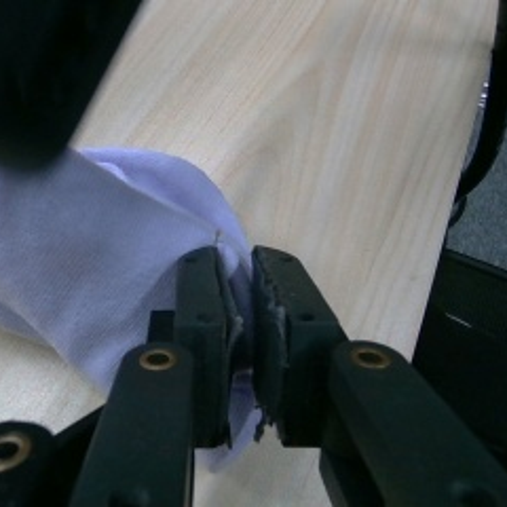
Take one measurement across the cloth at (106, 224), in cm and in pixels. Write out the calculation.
Real span ≈ 5.0 cm
Opposite edges: (43, 343), (146, 151)
Apparent span = √((146 − 43)² + (343 − 151)²) = 218 px
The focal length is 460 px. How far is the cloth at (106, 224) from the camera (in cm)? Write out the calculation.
Depth = focal length × real span ÷ apparent span = 460 × 5.0 ÷ 218 = 10.6 cm
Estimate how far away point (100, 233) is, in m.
0.10
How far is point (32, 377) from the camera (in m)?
0.12
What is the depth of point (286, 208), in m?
0.15
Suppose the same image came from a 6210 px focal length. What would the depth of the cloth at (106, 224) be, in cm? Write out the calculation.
Depth = focal length × real span ÷ apparent span = 6210 × 5.0 ÷ 218 = 142.4 cm
